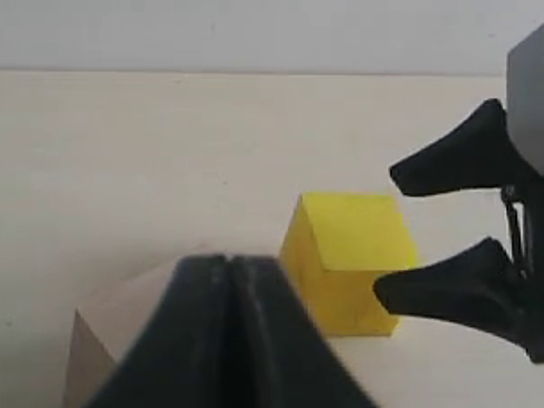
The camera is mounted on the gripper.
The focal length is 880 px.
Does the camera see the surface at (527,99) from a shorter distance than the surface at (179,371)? no
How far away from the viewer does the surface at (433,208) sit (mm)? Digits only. 645
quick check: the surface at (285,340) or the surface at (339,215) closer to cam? surface at (285,340)
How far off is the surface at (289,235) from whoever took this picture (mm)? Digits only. 554
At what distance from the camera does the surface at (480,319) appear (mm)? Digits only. 419
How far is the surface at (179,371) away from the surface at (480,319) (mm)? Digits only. 348
